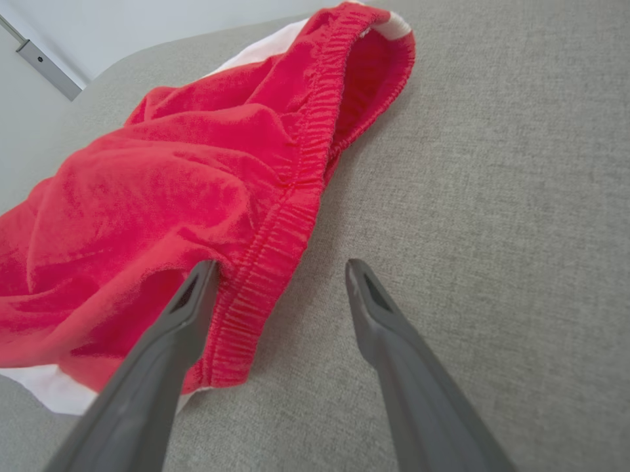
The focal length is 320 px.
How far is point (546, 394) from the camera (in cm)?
8.8
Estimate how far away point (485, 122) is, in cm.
14.0
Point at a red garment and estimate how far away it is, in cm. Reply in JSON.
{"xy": [147, 210], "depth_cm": 13.4}
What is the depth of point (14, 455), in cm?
17.4
